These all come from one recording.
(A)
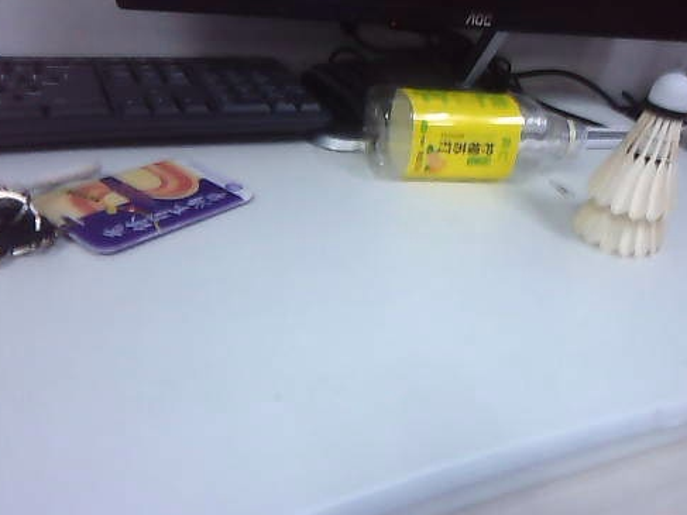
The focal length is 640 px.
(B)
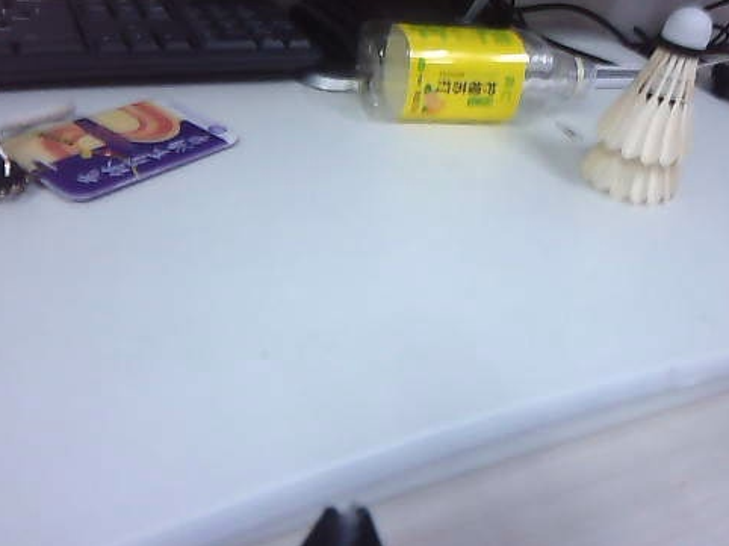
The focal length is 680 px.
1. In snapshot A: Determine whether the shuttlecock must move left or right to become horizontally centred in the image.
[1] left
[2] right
[1] left
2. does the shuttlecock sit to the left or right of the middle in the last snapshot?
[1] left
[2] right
[2] right
